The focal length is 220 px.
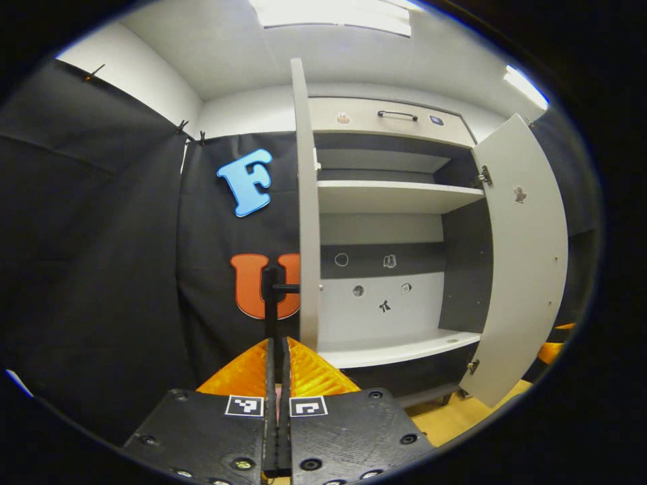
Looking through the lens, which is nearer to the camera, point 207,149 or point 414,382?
point 414,382

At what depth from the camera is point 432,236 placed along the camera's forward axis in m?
0.730

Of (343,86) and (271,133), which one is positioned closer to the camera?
(343,86)

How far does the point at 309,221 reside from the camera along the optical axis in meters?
0.156

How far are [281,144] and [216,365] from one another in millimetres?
1214

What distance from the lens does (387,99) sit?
459 millimetres

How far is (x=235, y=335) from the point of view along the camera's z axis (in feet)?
2.508

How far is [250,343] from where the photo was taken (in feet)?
2.537

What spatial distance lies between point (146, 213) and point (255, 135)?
2.210ft

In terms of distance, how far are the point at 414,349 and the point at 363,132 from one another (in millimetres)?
634

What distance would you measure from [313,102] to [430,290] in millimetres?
780

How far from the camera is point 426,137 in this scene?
1.462 feet

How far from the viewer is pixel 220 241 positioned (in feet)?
2.665

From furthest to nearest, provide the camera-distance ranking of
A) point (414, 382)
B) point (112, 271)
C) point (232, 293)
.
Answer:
1. point (232, 293)
2. point (414, 382)
3. point (112, 271)

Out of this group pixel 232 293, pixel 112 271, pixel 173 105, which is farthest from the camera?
pixel 173 105

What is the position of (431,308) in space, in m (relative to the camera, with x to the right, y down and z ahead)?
(0.420, 0.272, 0.710)

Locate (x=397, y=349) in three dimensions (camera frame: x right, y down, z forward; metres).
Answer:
(0.222, 0.333, 0.515)

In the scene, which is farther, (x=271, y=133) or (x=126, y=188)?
(x=271, y=133)

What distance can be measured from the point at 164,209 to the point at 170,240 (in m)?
0.141

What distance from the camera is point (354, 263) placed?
2.308 feet

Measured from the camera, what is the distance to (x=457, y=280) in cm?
62.6

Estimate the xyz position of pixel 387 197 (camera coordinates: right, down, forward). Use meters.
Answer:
(0.161, -0.123, 0.504)

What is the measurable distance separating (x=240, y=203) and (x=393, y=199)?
2.076 ft
